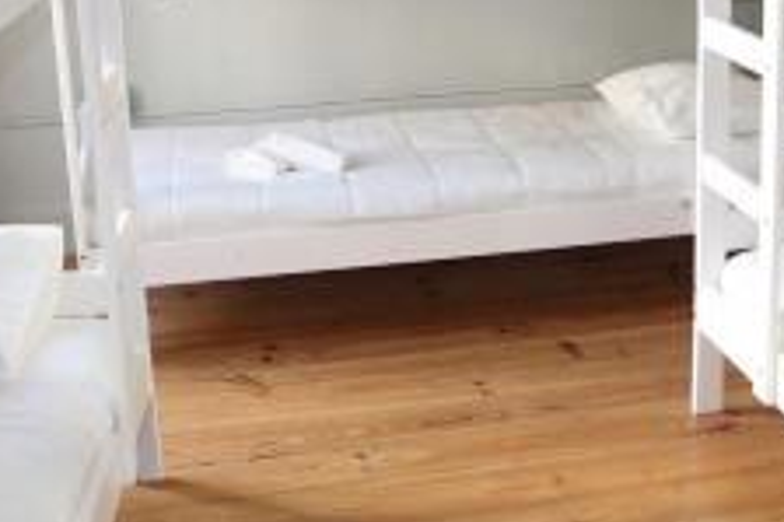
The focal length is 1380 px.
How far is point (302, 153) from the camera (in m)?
3.387
